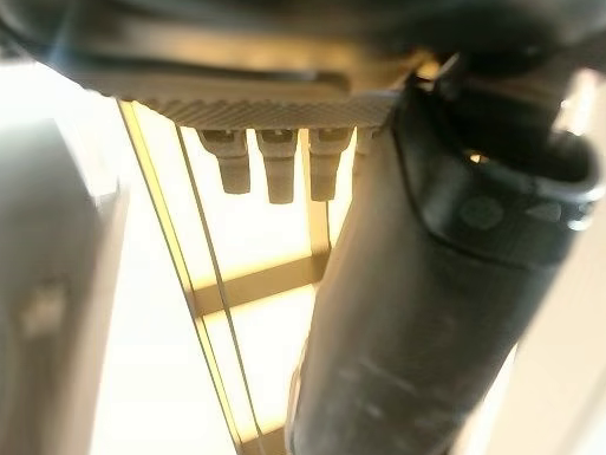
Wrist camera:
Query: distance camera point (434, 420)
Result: 0.075 m.
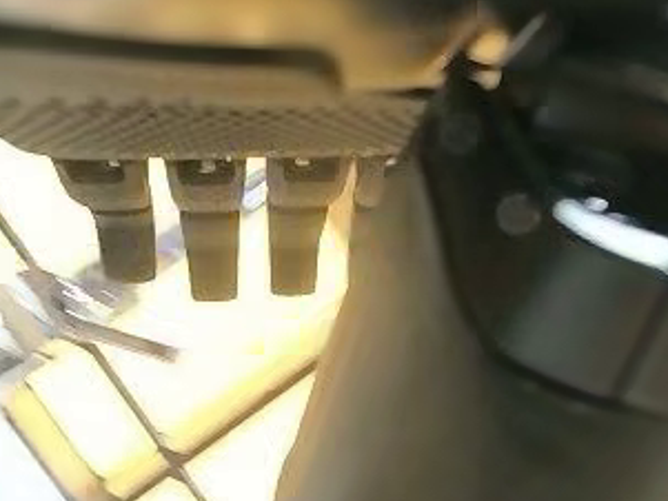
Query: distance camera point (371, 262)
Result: 0.060 m.
